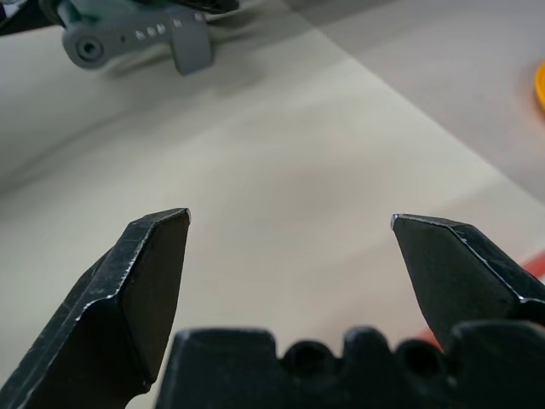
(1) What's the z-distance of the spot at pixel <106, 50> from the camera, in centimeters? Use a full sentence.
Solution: Relative to the camera, the spot at pixel <106, 50> sits at a depth of 33.0cm.
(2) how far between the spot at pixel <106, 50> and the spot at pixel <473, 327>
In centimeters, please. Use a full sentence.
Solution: The actual distance between the spot at pixel <106, 50> and the spot at pixel <473, 327> is close to 38.0cm.
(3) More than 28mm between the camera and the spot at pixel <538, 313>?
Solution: yes
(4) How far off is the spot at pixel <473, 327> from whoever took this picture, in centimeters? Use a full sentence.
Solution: The range from the camera to the spot at pixel <473, 327> is 5.2cm.
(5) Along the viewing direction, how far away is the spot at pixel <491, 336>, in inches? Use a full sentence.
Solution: The depth of the spot at pixel <491, 336> is 2.0in.
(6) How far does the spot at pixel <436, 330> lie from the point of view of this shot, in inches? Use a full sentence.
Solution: Looking through the camera, the spot at pixel <436, 330> is about 3.1in away.
